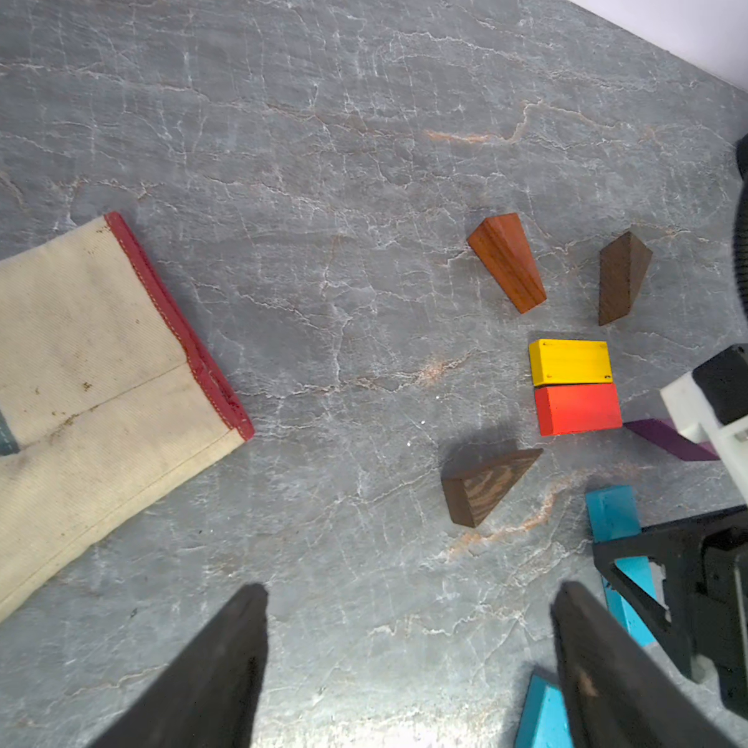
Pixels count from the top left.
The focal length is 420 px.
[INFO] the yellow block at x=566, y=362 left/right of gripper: Right
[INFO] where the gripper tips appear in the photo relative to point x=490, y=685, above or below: Above
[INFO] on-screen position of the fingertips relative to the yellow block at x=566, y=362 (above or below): Below
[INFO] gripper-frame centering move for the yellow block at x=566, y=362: Right: 11.3 cm, down: 4.0 cm
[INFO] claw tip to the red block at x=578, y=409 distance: 22.6 cm
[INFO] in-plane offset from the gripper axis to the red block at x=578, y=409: Right: 12.0 cm, down: 6.4 cm
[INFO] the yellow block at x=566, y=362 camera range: 29.2 cm
